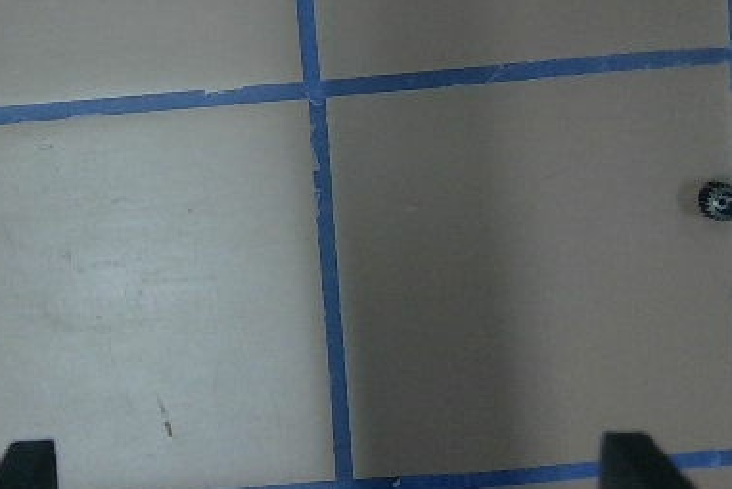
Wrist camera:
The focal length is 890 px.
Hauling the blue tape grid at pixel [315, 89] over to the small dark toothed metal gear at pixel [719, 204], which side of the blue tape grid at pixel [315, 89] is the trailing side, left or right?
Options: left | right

left

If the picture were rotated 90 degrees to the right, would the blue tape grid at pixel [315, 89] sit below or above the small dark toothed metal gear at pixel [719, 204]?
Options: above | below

above

